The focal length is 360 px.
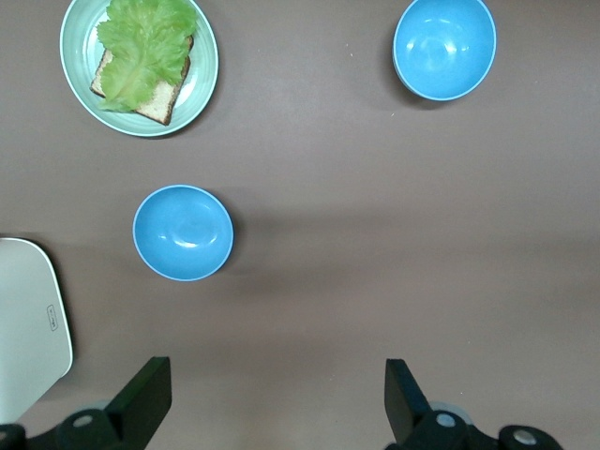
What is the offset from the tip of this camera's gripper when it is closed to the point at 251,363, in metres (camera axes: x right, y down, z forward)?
(-0.074, 0.159, 0.434)

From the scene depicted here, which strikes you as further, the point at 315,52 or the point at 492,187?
the point at 492,187

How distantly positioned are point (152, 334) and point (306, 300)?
25.3cm

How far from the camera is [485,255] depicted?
577 millimetres

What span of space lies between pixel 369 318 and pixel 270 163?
0.962 feet

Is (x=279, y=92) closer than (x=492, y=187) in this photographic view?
Yes

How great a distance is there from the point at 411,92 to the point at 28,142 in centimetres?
54.7

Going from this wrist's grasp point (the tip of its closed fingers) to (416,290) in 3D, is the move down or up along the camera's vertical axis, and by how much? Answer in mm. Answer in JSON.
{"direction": "down", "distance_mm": 36}

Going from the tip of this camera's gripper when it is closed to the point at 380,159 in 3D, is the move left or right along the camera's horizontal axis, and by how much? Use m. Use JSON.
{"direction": "right", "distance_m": 0.124}

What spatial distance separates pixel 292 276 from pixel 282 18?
14.52 inches

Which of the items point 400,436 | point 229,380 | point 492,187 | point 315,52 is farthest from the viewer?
point 229,380

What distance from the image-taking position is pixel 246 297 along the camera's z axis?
22.57 inches

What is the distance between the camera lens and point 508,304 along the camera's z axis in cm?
59.8

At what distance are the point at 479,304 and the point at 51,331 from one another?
0.659 metres

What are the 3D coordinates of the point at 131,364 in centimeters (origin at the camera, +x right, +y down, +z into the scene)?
(-28.0, 22.1, 58.9)

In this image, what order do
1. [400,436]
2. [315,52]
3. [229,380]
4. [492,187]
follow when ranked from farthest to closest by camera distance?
[229,380], [492,187], [315,52], [400,436]

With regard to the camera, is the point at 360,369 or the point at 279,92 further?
the point at 360,369

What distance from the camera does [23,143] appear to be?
0.509 metres

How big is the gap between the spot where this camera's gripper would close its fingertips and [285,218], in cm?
39.3

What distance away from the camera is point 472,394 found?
63.2cm

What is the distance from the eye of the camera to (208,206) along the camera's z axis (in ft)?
1.710

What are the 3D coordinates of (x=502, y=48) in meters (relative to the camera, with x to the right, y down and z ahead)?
(0.283, -0.257, 0.511)

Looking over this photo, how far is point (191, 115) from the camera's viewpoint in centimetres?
49.3

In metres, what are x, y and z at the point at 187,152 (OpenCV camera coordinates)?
(-0.167, -0.111, 0.522)

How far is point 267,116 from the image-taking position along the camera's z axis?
0.517 metres

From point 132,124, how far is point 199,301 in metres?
0.278

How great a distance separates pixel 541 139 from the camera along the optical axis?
54.1 centimetres
